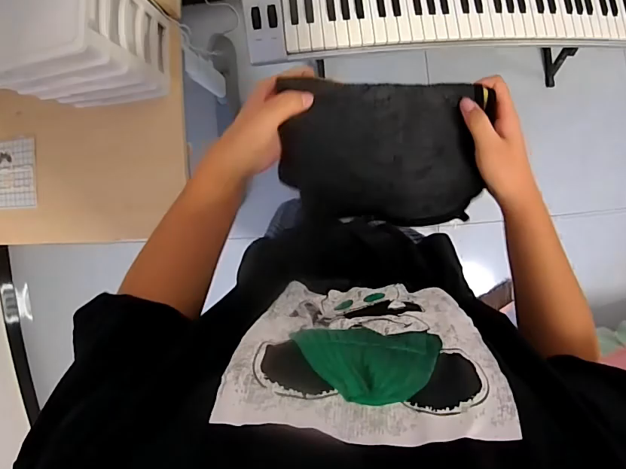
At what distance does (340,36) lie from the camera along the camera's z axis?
784 mm

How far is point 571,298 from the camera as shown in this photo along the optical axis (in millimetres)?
388

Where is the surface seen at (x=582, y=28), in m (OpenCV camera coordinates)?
(0.558, -0.402, 0.755)

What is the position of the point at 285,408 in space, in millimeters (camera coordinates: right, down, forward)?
(-13, 90, 225)

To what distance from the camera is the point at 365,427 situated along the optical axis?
228 millimetres

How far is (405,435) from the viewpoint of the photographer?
0.728ft

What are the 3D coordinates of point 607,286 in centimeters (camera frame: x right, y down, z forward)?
(110.5, 22.4, 148.0)

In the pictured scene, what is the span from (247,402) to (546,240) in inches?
12.16

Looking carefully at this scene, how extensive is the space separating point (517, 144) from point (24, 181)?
85.3 cm

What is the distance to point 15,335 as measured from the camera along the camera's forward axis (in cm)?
151.2

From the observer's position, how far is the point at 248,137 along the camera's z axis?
38.2cm

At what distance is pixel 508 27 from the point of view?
0.77 m

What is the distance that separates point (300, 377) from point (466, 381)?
0.10 m

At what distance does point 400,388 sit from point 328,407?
1.77 inches

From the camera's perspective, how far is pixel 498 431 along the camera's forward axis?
21.8 cm

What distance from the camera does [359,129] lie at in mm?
405

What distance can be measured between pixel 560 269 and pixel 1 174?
0.96m
